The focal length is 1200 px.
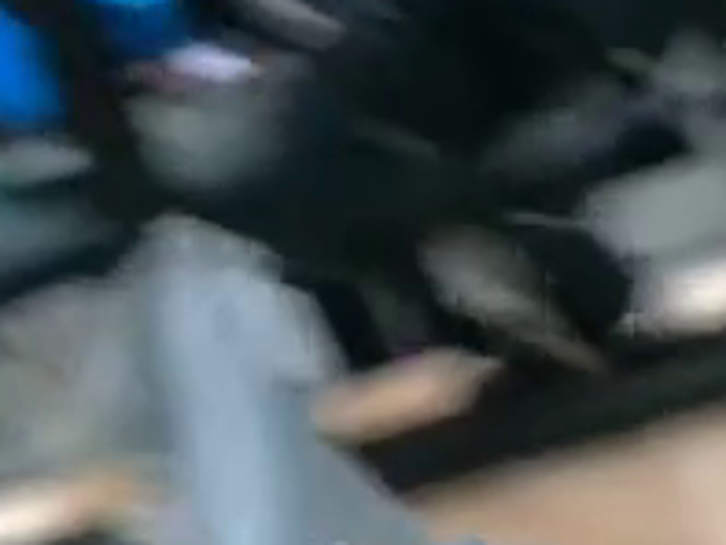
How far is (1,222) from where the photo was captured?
1.15 meters

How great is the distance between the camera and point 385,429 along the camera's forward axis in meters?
0.78

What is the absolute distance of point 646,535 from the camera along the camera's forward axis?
0.60 metres

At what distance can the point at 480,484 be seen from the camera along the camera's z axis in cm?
70.2

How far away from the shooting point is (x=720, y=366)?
67.7 centimetres

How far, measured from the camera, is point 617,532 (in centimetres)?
61.3

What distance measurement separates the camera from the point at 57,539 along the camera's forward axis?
803 millimetres

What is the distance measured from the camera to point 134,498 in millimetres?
818

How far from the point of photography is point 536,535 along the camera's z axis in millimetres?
635
